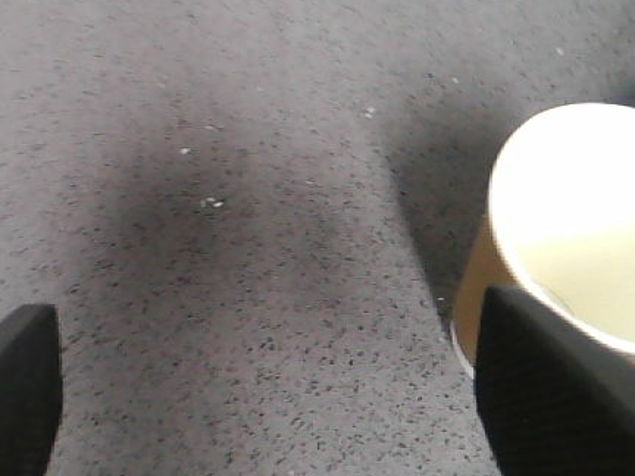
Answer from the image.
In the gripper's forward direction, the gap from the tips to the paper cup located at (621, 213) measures 14.4 centimeters.
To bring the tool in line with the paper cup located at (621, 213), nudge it right.
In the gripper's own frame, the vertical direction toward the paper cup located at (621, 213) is down.
